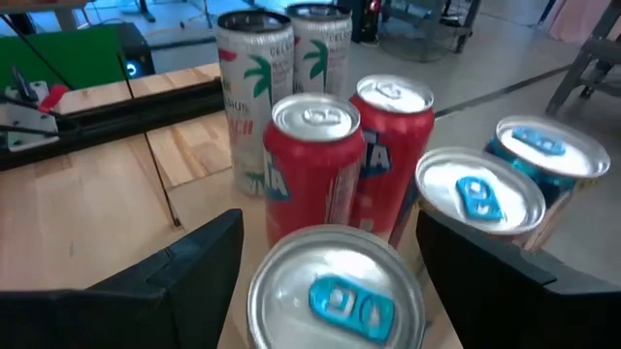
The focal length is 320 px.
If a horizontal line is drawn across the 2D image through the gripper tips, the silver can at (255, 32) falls above it.
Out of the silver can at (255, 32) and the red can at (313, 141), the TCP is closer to the red can.
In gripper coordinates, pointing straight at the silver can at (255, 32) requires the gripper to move up.
